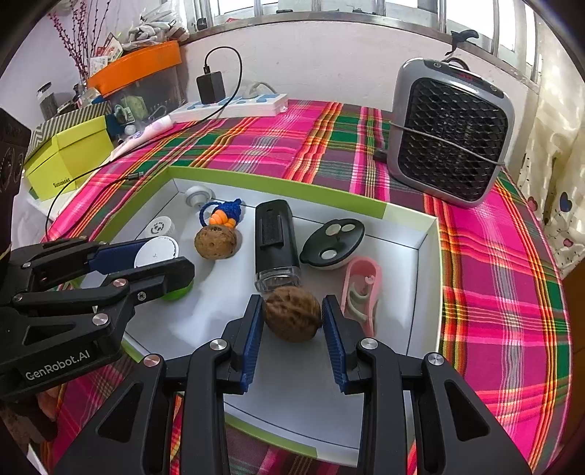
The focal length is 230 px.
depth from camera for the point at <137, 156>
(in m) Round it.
about 0.31 m
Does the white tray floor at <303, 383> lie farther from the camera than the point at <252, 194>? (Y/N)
N
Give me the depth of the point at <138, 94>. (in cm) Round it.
about 36 cm
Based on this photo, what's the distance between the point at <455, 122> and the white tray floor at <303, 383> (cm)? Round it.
about 22 cm
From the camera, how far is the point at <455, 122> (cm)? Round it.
about 13 cm
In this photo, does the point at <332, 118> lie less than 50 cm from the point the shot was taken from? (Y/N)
Y
